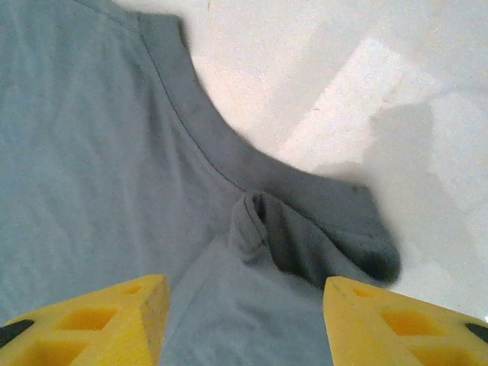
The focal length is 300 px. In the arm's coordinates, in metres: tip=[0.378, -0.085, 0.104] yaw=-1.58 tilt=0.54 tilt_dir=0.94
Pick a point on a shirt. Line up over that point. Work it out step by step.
Shirt: pixel (252, 221)
Going straight down, the gripper lands at: (310, 223)
Offset right in the image: about -0.023 m
Offset up in the image: about 0.005 m
Image right, in the arm's axes = (cos(yaw), sin(yaw)) = (cos(-1.58), sin(-1.58)) = (-0.009, -1.000)
Image up, in the arm's axes = (-sin(yaw), cos(yaw)) = (1.000, -0.009)
Move = offset right * image right + offset up * image up = -0.023 * (-0.009, -1.000) + 0.005 * (1.000, -0.009) = (0.005, 0.023) m
Goal = tip + move = (0.378, -0.085) + (0.005, 0.023) = (0.383, -0.062) m
Length of the move = sqrt(0.005^2 + 0.023^2) = 0.024 m
Lined up already (within 0.02 m)? 0.024 >= 0.02, so no
